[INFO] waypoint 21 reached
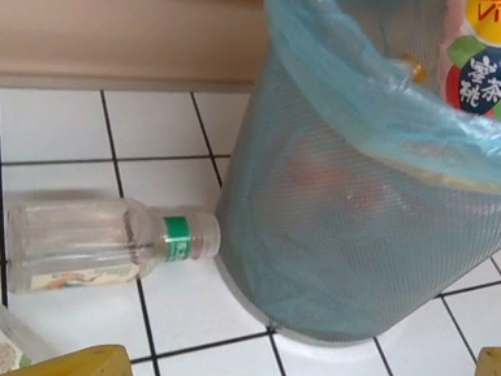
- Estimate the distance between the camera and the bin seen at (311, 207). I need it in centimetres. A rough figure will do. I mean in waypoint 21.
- 33cm
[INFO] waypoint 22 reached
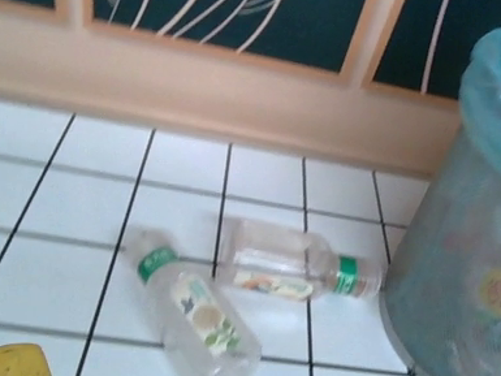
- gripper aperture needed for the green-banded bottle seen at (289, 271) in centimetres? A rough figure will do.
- 7cm
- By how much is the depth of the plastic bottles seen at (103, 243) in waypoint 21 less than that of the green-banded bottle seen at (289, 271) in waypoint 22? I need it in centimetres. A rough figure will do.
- 11cm
